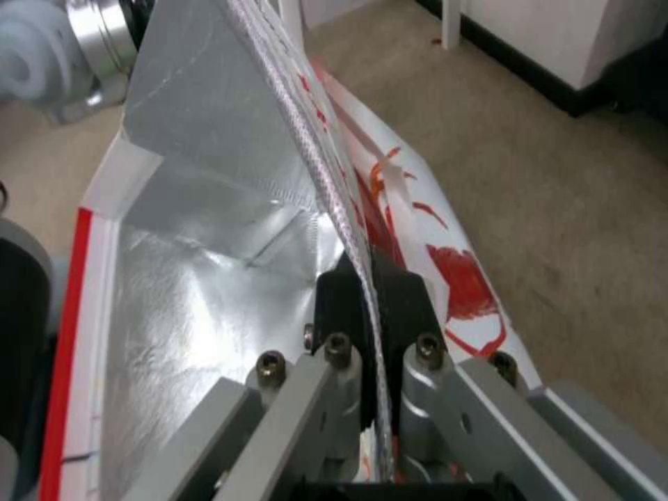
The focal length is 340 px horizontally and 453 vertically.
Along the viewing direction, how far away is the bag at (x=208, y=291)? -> around 25.9 centimetres
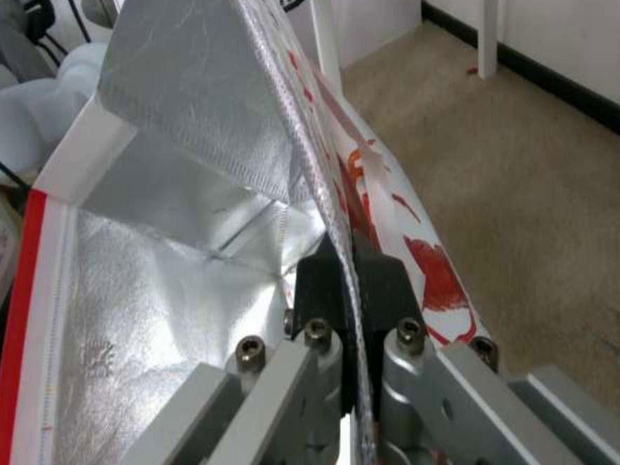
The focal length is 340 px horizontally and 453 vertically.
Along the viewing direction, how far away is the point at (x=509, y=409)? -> around 6.6 centimetres
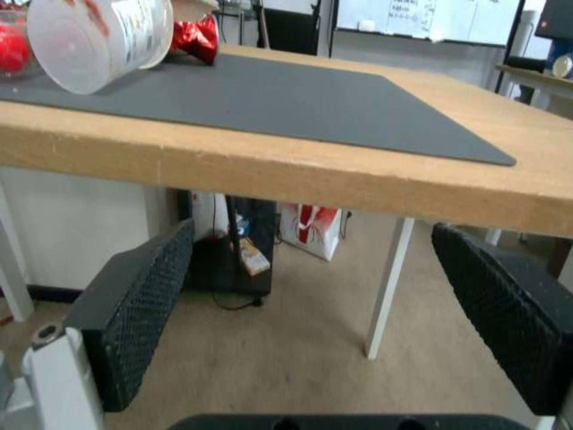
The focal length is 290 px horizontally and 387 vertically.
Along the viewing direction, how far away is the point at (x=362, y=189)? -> around 18.1 centimetres
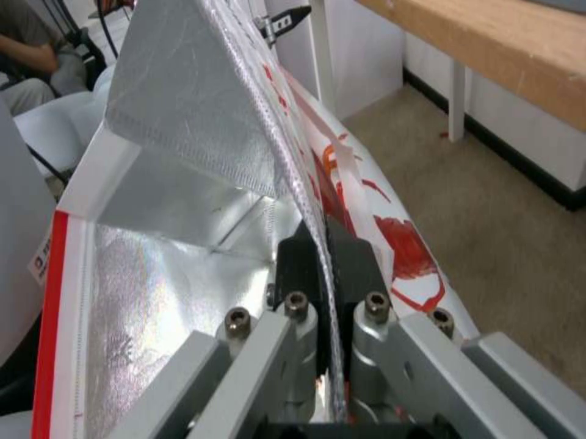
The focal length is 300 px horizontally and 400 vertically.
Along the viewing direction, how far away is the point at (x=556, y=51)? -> around 15.5 centimetres
